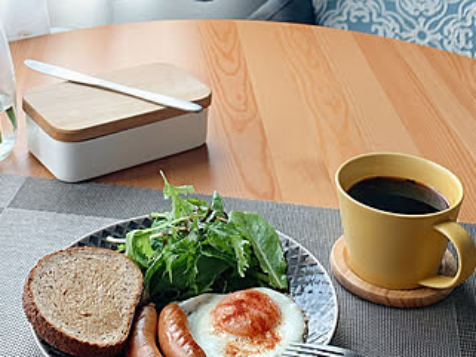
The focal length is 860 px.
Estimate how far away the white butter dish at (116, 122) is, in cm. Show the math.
Endpoints: (25, 130), (211, 100)
Real span ≈ 22.3 cm
Apparent span = √((211 - 25)² + (130 - 100)²) = 188 px
Distance from the camera = focal length · real span / apparent span = 860 · 22.3 / 188 = 102.0 cm
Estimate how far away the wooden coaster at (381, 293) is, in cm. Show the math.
Endpoints: (329, 262), (454, 277)
Real span ≈ 11.6 cm
Apparent span = √((454 - 329)² + (277 - 262)²) = 126 px
Distance from the camera = focal length · real span / apparent span = 860 · 11.6 / 126 = 79.2 cm
